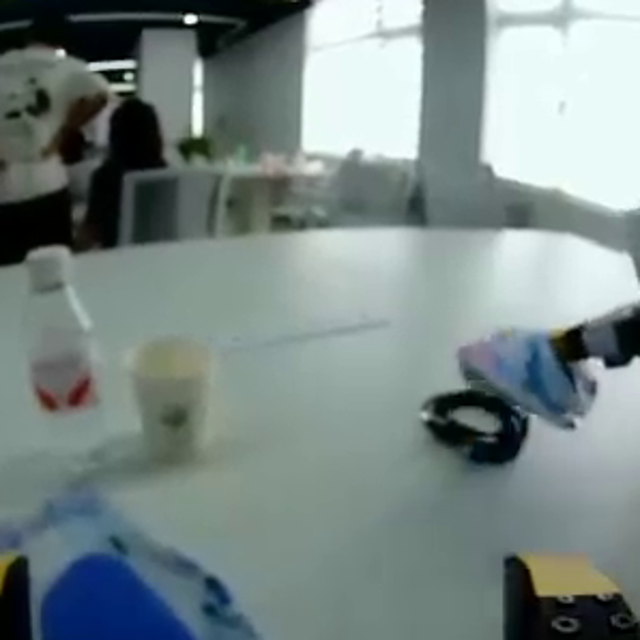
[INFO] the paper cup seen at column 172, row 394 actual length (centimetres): 9.0
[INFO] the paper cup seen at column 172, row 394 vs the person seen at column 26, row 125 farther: person
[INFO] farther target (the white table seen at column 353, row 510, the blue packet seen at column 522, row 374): white table
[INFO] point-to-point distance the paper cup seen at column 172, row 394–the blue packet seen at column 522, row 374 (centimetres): 24.5
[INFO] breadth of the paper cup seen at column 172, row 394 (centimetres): 5.5
